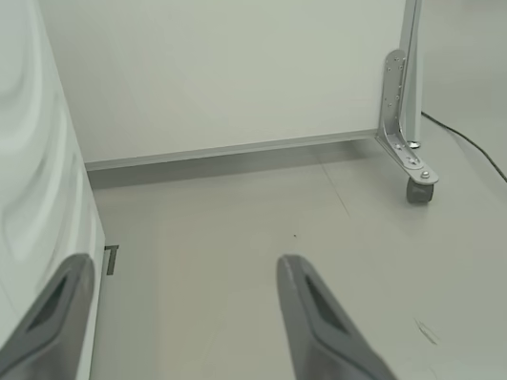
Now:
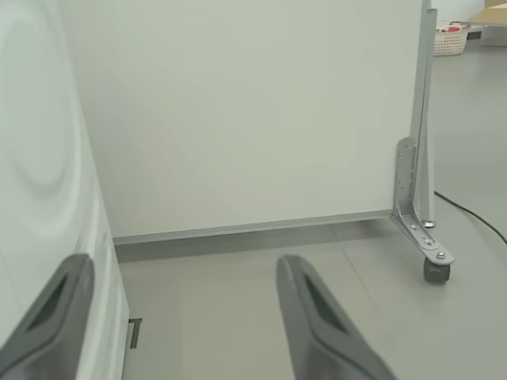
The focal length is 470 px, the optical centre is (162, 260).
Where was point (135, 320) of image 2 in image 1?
[111, 247]
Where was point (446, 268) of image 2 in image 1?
[429, 188]
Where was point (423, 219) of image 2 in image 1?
[408, 139]
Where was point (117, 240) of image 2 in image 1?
[89, 165]
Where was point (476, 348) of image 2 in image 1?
[456, 269]
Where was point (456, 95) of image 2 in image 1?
[447, 12]
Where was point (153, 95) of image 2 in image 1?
[122, 0]
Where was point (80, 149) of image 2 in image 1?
[40, 58]
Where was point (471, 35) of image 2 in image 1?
out of view
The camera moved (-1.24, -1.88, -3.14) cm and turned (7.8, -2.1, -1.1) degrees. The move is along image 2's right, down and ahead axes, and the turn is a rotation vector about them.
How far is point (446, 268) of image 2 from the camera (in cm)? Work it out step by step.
Same point in image 1: (429, 188)
Lens distortion: small
Corrected for the turn = (429, 188) rotated by (-7.8, 2.1, 1.1) degrees = (450, 257)
Shift in y = 257 - 268 = -11 px
Pixels from centre = 257 - 260 = -3 px
Depth = (focal length * move down - pixels from centre * move ahead) / shift = (470 * (-1.88) - (-3) * (-3.14)) / (-11) = (-883.6 - 9.42) / (-11) = -893.02 / (-11) = 81.2 cm
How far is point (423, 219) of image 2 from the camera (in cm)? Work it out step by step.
Same point in image 1: (408, 139)
Lens distortion: small
Corrected for the turn = (408, 139) rotated by (-7.8, 2.1, 1.1) degrees = (426, 208)
Shift in y = 208 - 219 = -11 px
Pixels from centre = 208 - 260 = -52 px
Depth = (focal length * move down - pixels from centre * move ahead) / shift = (470 * (-1.88) - (-52) * (-3.14)) / (-11) = (-883.6 - 163.28) / (-11) = -1046.88 / (-11) = 95.2 cm
